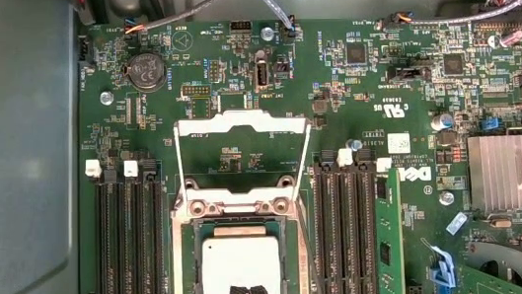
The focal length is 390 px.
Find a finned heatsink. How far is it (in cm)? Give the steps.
Location: (503, 174)
Opposite edges: (504, 135), (509, 210)
Apparent span = sqrt((509 - 504)**2 + (210 - 135)**2) = 75 px
Actual span ~ 4.1 cm
Depth = focal length * actual span / apparent span = 390 * 4.1 / 75 = 21.3 cm
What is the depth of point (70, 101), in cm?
21.8
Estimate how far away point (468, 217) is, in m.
0.222
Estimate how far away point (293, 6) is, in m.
0.244
